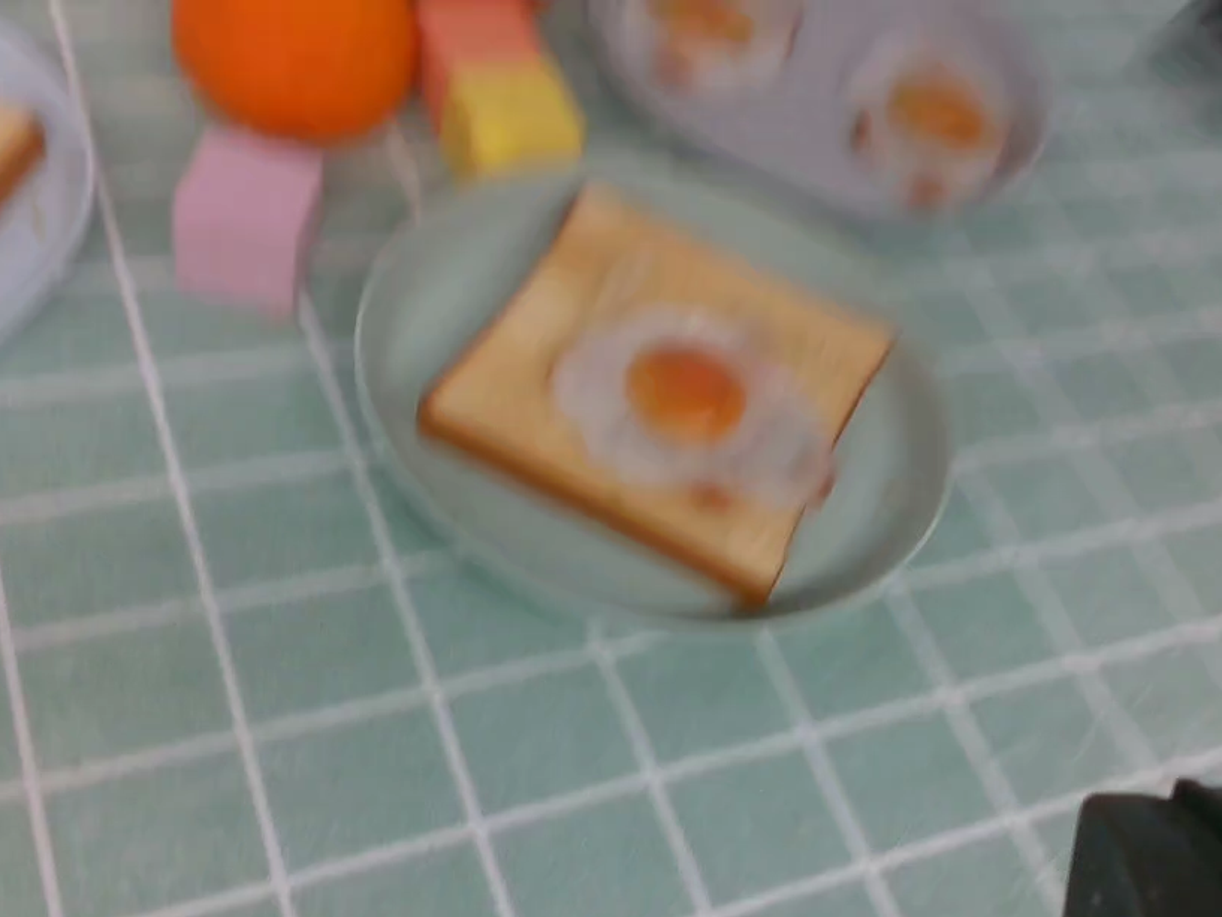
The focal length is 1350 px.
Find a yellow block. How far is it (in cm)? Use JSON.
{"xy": [510, 114], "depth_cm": 42.9}
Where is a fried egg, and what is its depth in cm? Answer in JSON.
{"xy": [690, 413], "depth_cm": 38.8}
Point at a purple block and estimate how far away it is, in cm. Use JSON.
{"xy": [252, 181], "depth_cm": 38.6}
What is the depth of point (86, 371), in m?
0.378
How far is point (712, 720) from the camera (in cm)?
36.1
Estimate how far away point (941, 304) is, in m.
0.474
